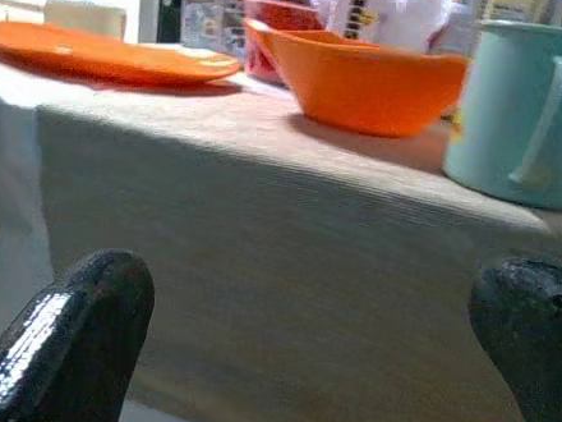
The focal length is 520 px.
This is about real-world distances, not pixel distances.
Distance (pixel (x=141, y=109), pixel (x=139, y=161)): 53 mm
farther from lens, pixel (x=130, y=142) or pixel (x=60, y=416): pixel (x=130, y=142)
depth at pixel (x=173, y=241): 232 mm
